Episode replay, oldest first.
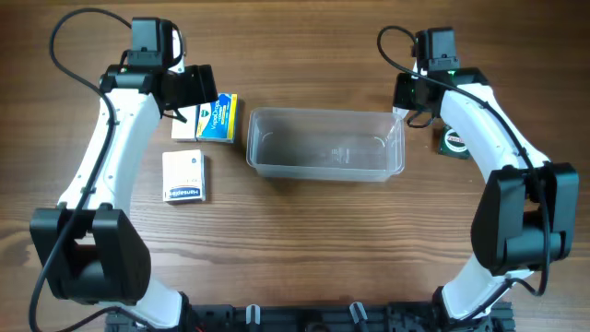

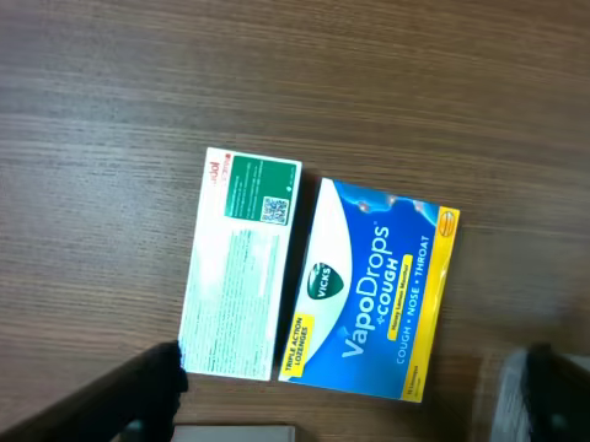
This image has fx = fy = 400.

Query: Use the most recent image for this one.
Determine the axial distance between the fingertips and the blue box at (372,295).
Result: approx. 10.7 centimeters
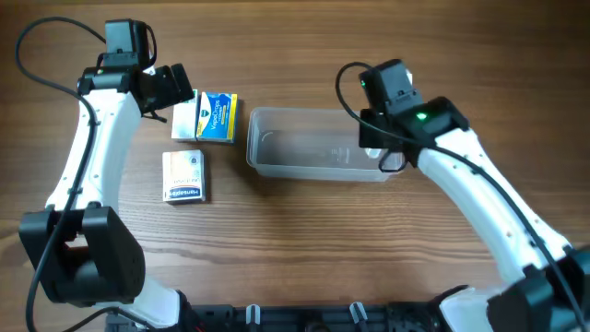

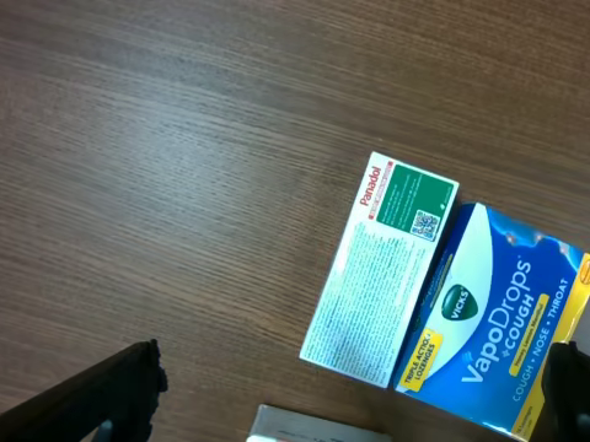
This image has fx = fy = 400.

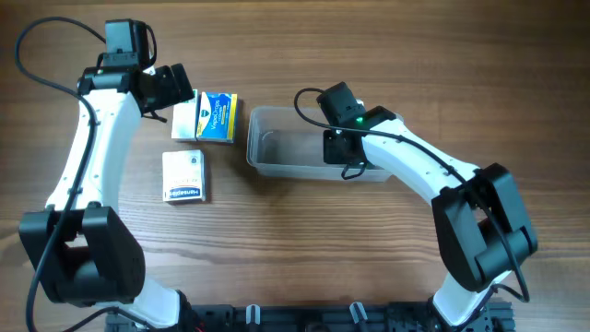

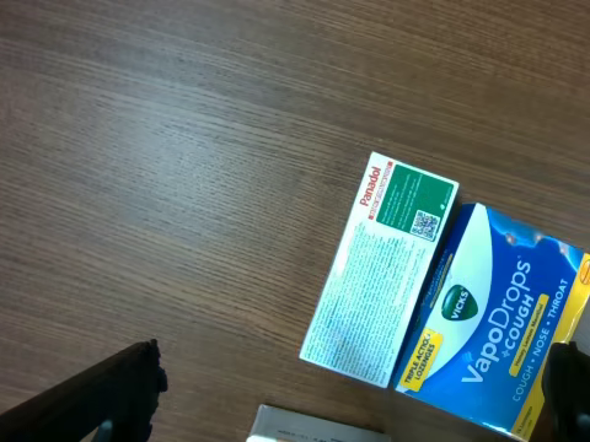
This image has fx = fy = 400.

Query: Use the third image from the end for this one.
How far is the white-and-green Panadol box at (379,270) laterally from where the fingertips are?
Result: 1.4 centimeters right
